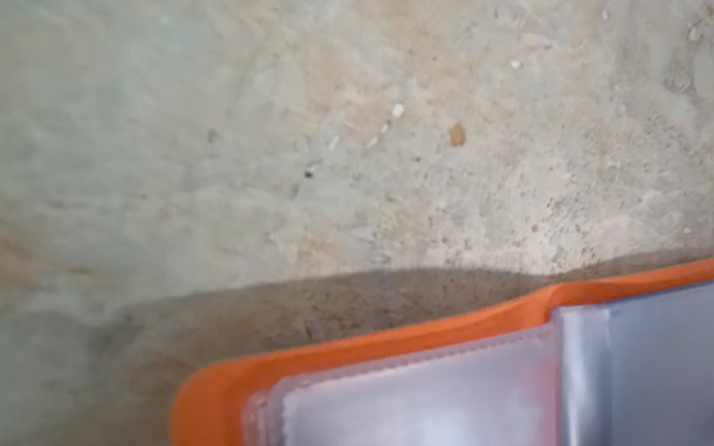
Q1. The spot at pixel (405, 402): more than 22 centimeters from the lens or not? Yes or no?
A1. No.

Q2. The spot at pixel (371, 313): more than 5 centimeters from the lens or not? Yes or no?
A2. Yes.

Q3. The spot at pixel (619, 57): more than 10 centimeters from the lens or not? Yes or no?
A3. Yes.

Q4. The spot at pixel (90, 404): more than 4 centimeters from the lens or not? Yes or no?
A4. Yes.

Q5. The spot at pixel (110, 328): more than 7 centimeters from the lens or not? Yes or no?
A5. Yes.

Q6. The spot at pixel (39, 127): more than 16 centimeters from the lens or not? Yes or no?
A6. No.

